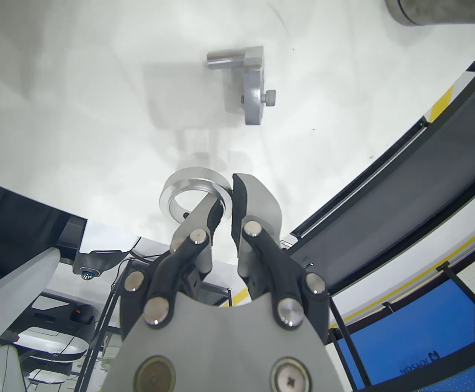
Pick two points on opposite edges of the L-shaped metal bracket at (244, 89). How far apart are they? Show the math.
Actual size: about 4.5 cm
Edge pixels: (233, 49), (254, 125)
Size in the image = sqrt((254 - 233)^2 + (125 - 49)^2) = 79 px
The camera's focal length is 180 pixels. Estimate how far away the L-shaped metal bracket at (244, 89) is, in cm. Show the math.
Depth = focal length * actual size / size in the image = 180 * 4.5 / 79 = 10.3 cm
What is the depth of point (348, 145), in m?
0.15
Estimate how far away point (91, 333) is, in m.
1.32
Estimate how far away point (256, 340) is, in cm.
5.1
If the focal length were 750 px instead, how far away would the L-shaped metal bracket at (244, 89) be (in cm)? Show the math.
Depth = focal length * actual size / size in the image = 750 * 4.5 / 79 = 42.7 cm
